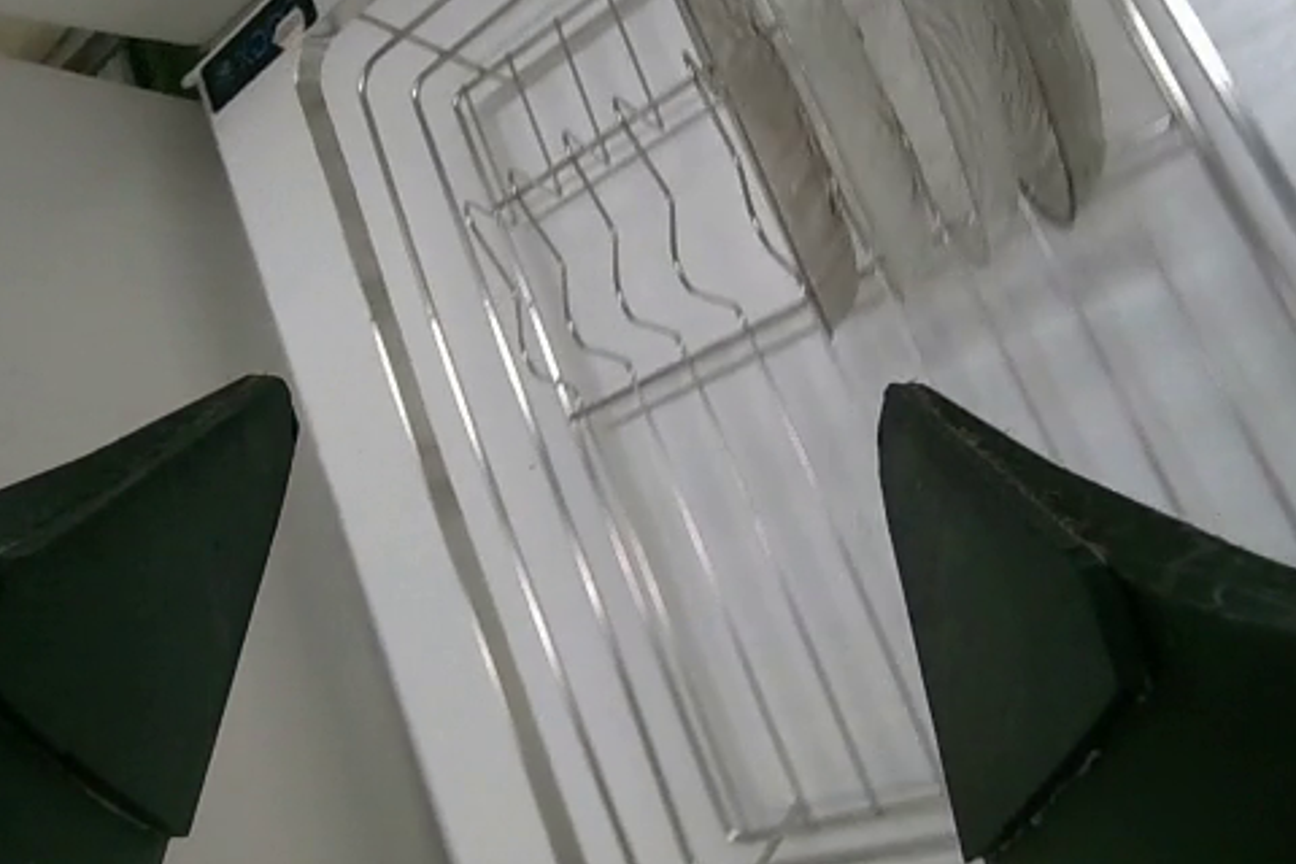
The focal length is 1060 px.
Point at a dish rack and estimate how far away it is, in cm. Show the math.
Location: (646, 430)
Endpoints: (444, 519), (1225, 73)
Size in pixels = √((1225 - 444)² + (519 - 73)²) = 899 px
True size ≈ 41.1 cm
Distance from the camera = focal length · true size / size in pixels = 1060 · 41.1 / 899 = 48.5 cm
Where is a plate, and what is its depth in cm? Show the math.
Location: (735, 52)
Endpoints: (745, 142), (806, 113)
Size in pixels = √((806 - 745)² + (142 - 113)²) = 68 px
True size ≈ 2.0 cm
Distance from the camera = focal length · true size / size in pixels = 1060 · 2.0 / 68 = 31.2 cm
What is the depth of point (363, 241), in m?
0.601
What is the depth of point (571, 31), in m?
0.515
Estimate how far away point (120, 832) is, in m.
0.101
